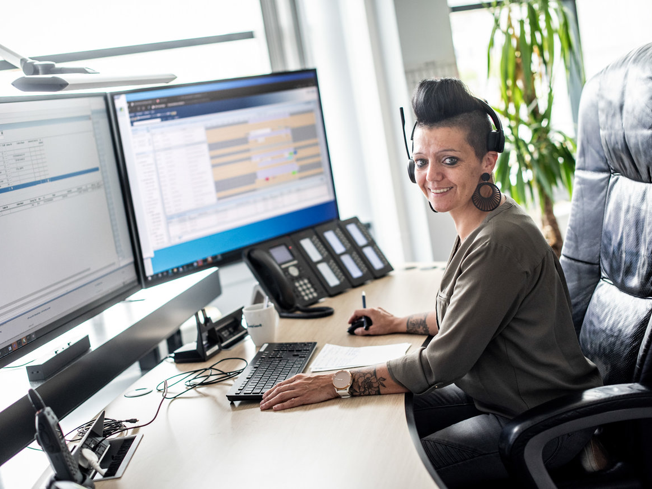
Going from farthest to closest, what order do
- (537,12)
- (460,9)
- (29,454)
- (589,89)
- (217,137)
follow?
(460,9) → (537,12) → (217,137) → (589,89) → (29,454)

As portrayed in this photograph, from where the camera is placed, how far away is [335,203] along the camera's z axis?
2142mm

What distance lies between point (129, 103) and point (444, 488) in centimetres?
123

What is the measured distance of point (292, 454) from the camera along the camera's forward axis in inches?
39.2

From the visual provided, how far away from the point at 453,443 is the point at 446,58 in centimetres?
226

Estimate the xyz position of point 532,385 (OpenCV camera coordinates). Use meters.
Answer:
(0.41, 0.28, 1.20)

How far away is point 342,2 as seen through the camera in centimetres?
293

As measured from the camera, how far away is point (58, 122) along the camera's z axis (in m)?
1.30

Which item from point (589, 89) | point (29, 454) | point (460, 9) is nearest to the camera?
point (29, 454)

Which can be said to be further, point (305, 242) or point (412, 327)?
point (305, 242)

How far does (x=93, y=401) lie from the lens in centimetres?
151

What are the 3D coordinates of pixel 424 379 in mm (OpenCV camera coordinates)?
(194, 269, 1176)

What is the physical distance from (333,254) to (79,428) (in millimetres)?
1013

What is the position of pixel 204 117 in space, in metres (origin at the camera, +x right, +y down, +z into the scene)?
(-0.36, -0.38, 1.74)

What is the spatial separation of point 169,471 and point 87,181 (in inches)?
28.7

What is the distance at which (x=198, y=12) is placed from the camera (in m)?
2.76

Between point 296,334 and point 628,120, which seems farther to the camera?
point 296,334

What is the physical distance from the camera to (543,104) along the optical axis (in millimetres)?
3239

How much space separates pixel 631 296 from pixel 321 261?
97cm

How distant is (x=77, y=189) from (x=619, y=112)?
1.21 m

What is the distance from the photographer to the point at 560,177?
10.1ft

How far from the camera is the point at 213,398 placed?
1.28 meters
